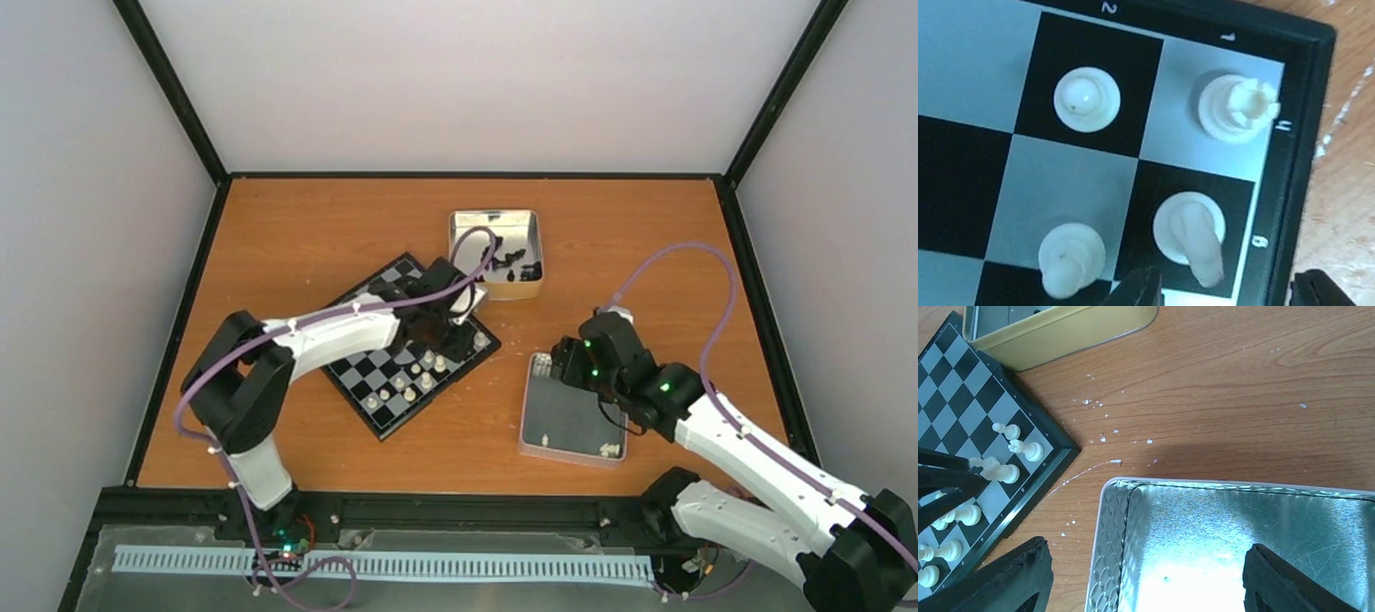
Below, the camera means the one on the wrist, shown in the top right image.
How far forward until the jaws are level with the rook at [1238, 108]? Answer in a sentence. For the fingertips to be even with the rook at [1238, 108], the arm must advance 3.0 centimetres.
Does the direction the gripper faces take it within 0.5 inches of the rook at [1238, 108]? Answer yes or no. no
